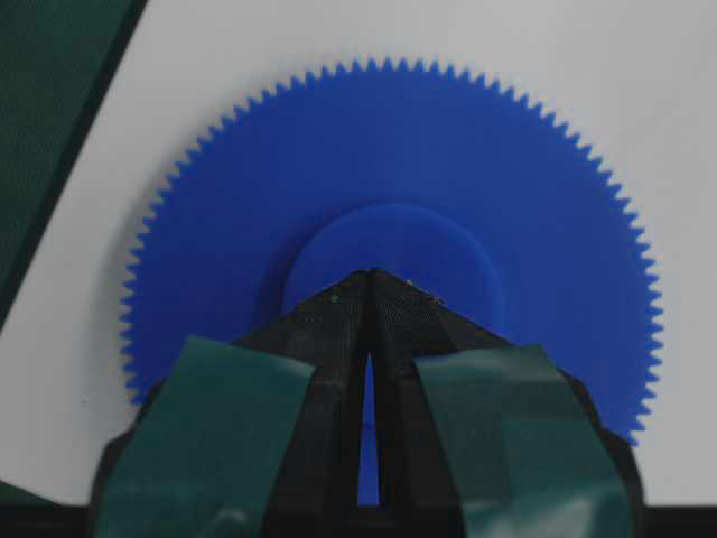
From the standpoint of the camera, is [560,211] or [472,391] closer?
[472,391]

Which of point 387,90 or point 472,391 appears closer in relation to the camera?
point 472,391

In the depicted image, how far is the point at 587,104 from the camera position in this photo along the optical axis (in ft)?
0.69

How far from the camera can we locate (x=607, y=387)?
17.6 centimetres

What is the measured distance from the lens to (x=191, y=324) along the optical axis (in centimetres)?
18.0

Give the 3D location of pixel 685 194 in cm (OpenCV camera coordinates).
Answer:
(9.8, -2.0, 20.6)

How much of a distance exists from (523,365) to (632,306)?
108 millimetres

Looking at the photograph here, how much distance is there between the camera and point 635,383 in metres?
0.17

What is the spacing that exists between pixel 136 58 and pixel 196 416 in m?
0.16

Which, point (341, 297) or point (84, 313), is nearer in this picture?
point (341, 297)

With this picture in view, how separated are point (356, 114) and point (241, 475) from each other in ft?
0.44

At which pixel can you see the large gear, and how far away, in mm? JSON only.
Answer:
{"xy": [471, 168], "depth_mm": 185}

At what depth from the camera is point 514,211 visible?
18.3cm

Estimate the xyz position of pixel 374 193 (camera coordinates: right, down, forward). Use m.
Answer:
(0.008, -0.018, 0.186)

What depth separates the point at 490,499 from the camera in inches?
2.47

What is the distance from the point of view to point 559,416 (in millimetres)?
74

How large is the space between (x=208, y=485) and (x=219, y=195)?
0.13m

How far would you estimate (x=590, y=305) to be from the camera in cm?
17.9
